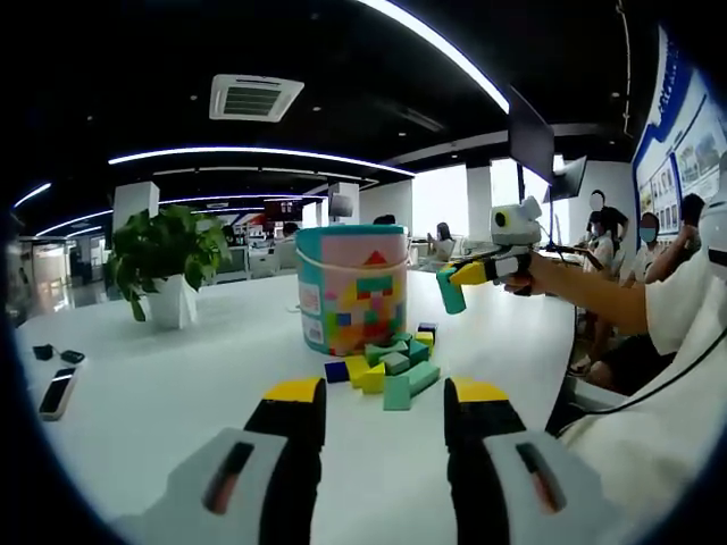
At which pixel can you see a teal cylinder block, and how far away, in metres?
(451, 290), 0.298 metres

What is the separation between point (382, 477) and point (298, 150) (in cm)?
451.8

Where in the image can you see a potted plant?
(166, 263)

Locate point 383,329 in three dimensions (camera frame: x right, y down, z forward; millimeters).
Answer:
(6, 85, 371)

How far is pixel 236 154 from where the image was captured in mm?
3766

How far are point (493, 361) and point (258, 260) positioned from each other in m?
3.123

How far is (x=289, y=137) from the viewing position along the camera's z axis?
11.531ft

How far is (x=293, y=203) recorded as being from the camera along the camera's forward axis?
3.415 meters

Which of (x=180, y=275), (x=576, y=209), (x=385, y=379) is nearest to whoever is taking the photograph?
(x=385, y=379)

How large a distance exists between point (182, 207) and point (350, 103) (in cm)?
323.0

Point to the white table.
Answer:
(170,386)

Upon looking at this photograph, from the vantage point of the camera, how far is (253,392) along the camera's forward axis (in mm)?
252

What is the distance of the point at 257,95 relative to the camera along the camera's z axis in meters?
1.696

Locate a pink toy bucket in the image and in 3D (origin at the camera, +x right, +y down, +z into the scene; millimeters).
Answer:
(350,288), at (-41, 19, 344)

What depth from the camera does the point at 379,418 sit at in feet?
0.734

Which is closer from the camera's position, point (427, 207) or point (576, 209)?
point (576, 209)

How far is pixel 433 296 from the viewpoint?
719 mm

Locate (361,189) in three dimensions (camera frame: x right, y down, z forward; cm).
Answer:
(-49.5, -246.2, 648.8)

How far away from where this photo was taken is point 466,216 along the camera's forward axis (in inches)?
191.00

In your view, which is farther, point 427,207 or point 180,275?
point 427,207

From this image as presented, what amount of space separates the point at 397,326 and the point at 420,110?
11.985ft
